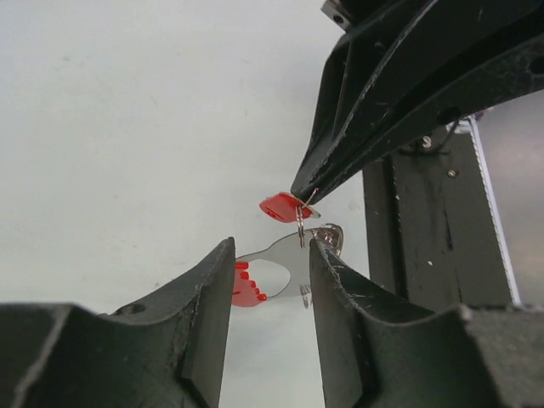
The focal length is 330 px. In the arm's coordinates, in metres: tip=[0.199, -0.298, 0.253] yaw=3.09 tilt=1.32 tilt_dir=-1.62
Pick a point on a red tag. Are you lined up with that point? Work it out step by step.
Red tag: at (280, 206)
Spot straight below the gripper: (274, 315)
Gap right in the picture: about 0.004 m
Gap up in the picture: about 0.031 m
Picture right, in the arm's axes = (cos(yaw), sin(yaw)) = (cos(3.09), sin(3.09)) = (-0.999, 0.052)
Picture up, in the arm's axes = (-sin(yaw), cos(yaw)) = (-0.052, -0.999)
Move = gap right * picture right + gap up * picture up = 0.004 * (-0.999, 0.052) + 0.031 * (-0.052, -0.999) = (-0.006, -0.031) m
New position = tip + move = (0.199, -0.298) + (-0.006, -0.031) = (0.193, -0.329) m
Length of the move = sqrt((-0.006)^2 + (-0.031)^2) = 0.032 m
Lined up (within 0.02 m)? 0.032 >= 0.02, so no
